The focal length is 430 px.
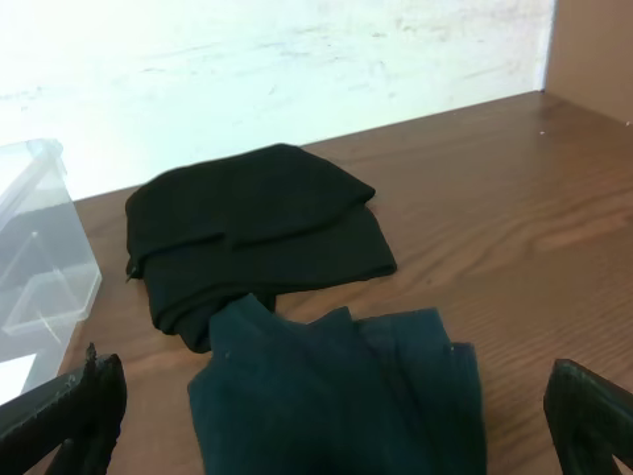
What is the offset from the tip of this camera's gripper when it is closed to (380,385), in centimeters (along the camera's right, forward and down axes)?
(3.2, 14.3, 4.8)

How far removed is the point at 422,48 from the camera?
22.46 inches

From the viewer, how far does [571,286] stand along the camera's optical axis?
0.307 metres

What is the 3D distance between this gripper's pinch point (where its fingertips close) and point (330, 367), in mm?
164

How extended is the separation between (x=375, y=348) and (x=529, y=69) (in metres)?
0.568

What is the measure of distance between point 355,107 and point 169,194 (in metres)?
0.292

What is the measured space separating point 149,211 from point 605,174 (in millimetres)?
458

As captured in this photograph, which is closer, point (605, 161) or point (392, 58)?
point (605, 161)

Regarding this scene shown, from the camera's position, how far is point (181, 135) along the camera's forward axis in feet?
1.770

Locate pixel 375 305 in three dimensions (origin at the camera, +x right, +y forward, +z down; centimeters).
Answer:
(4.5, 32.2, 5.1)

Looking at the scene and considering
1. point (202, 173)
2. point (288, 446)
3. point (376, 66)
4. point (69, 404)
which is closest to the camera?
point (69, 404)

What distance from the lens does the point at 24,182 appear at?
289 mm

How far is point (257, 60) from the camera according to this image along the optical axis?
0.520m

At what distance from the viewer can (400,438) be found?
21.2cm

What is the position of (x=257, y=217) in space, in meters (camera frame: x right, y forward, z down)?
(-0.052, 0.387, -0.018)

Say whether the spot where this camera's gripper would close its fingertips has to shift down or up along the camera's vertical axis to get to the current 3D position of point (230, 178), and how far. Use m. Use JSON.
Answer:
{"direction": "up", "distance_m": 0.094}

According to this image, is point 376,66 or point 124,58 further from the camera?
point 376,66

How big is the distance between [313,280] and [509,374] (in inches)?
6.08

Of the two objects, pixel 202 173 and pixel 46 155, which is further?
pixel 202 173

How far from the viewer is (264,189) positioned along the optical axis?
1.392 ft

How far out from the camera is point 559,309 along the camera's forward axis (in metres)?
0.291

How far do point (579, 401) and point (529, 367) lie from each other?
0.199 metres

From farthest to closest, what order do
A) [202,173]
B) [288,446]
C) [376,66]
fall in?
[376,66], [202,173], [288,446]

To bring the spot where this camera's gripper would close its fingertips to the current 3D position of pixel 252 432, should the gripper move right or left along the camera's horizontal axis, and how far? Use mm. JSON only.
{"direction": "left", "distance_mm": 37}

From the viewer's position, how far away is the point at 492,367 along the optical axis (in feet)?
0.857

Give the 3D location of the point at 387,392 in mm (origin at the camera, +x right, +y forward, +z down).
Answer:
(39, 234, 85)

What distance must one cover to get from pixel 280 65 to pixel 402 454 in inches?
18.22
